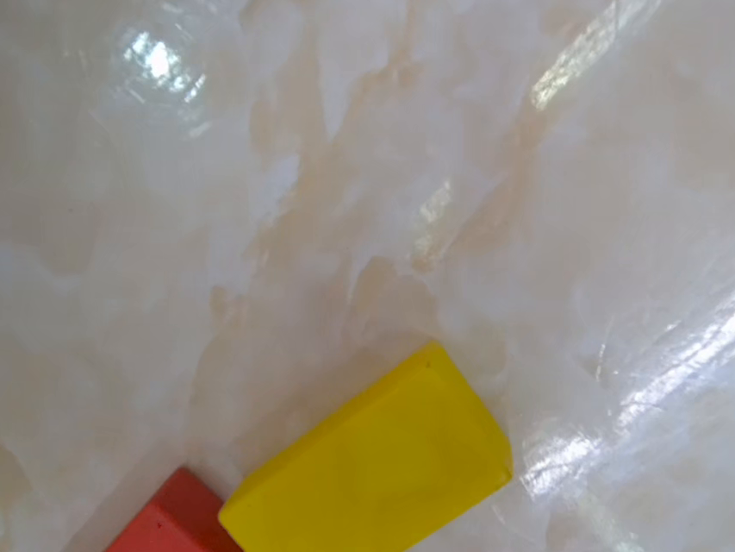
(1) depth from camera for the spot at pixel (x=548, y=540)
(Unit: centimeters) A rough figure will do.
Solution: about 14 cm
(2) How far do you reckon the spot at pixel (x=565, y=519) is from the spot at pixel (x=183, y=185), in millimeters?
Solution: about 118 mm
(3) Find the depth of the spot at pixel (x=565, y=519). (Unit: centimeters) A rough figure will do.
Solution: about 14 cm
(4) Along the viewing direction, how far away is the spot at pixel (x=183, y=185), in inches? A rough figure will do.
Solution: about 5 in
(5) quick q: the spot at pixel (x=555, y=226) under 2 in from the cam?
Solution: no
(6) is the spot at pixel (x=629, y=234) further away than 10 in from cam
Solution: no
